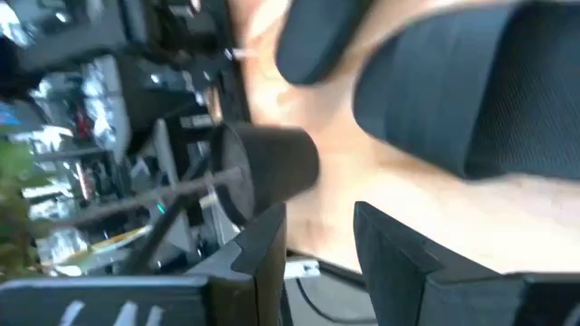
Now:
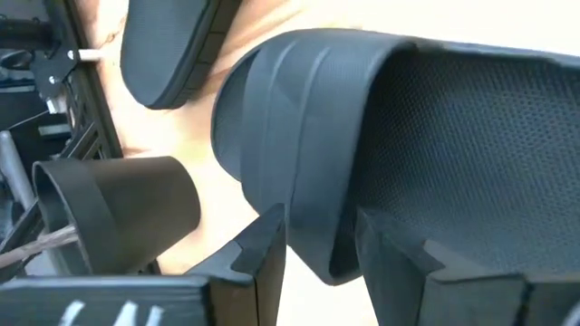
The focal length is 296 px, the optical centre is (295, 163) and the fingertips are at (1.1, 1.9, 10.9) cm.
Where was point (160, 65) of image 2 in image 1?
[309, 50]
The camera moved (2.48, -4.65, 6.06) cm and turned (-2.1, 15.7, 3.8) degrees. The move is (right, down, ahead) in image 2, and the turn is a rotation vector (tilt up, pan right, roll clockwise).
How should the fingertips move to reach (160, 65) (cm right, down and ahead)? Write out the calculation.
Match in image 1: (309, 50)
Lens distortion: small
Corrected for the turn = (309, 50) rotated by (2.1, -15.7, -3.8) degrees = (218, 36)
Disparity in x = 218 − 160 = 58 px
Pixels from centre = 218 − 295 = -77 px
Depth = (focal length × move right − pixels from centre × move ahead) / disparity = (296 × 2.48 − (-77) × 6.06) / 58 = (734.08 − (-466.62)) / 58 = 1200.7 / 58 = 20.7 cm
Right of the camera = (x − centre x) × depth / focal length = (160 − 295) × 20.7 / 296 = -9.4 cm
Down from the camera = (y − centre y) × depth / focal length = (65 − 163) × 20.7 / 296 = -6.9 cm
From the fingertips = (right, down, depth) − fingertips = (-9.4, -6.9, 20.7) − (1.1, 1.9, 10.9) = (-10.5, -8.8, 9.8) cm
Between the fingers? no
